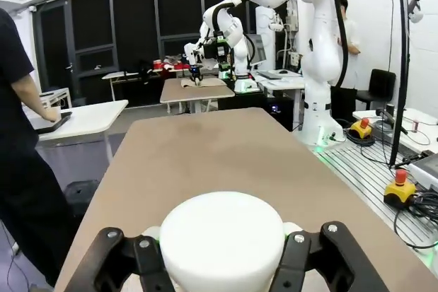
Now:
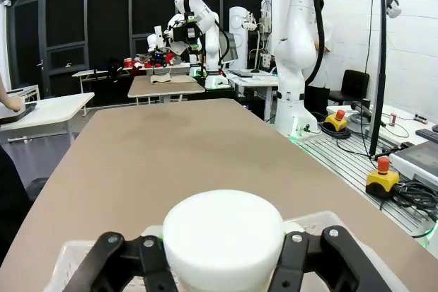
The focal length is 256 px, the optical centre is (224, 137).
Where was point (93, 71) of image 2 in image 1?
[123, 73]
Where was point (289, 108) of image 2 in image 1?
[316, 118]
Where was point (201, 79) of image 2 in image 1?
[230, 82]
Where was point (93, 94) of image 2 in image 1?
[126, 101]
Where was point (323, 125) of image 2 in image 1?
[348, 132]
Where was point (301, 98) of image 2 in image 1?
[326, 108]
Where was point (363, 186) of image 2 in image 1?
[382, 195]
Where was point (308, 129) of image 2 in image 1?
[333, 138]
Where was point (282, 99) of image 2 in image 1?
[309, 109]
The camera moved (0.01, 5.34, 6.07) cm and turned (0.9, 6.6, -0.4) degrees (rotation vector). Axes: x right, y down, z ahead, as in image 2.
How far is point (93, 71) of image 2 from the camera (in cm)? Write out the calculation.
Match in image 1: (123, 73)
Lens distortion: too large to triangulate
Depth ~ 382.4 cm
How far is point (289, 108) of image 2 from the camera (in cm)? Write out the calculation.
Match in image 1: (316, 118)
Lens distortion: too large to triangulate
Depth ~ 99.2 cm
